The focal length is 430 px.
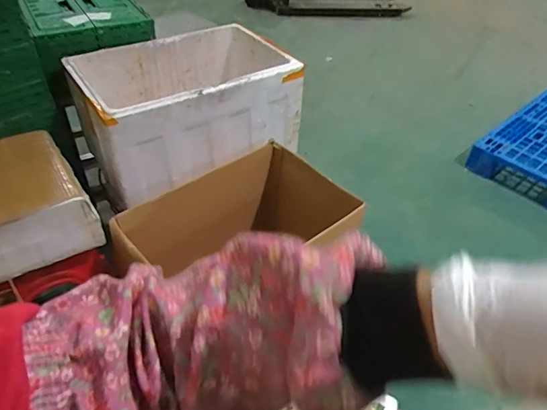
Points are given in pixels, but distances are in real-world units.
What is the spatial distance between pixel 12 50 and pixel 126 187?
1.708ft

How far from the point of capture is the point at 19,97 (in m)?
1.33

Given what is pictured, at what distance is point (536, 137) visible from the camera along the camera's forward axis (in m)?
2.11

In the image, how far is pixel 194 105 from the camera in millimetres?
1237

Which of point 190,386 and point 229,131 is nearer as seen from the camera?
point 190,386

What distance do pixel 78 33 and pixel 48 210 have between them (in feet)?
2.58

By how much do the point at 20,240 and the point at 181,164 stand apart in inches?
20.39

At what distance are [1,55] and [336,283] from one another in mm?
1408

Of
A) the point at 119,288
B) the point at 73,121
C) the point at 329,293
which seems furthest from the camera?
the point at 73,121

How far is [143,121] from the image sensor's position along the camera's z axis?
118.5 centimetres

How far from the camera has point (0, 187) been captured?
3.627 feet

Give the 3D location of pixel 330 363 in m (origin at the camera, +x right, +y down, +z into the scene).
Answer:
(0.026, 0.072, 0.196)

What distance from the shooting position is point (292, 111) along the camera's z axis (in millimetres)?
1448

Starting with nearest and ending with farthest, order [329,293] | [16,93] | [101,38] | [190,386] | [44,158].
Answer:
[329,293] → [190,386] → [44,158] → [16,93] → [101,38]

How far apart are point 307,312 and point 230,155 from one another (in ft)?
4.16

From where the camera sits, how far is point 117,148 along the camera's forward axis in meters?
1.21

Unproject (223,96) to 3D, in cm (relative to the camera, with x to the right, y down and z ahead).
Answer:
(-14.8, -31.9, 126.1)

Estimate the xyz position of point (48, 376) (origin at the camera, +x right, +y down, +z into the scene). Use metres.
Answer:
(-0.116, 0.089, 0.223)

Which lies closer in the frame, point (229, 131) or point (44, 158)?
point (44, 158)

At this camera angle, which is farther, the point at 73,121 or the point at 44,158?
the point at 73,121

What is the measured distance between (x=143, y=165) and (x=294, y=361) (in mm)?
1174

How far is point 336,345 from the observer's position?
18.8cm

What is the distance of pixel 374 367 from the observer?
223 mm
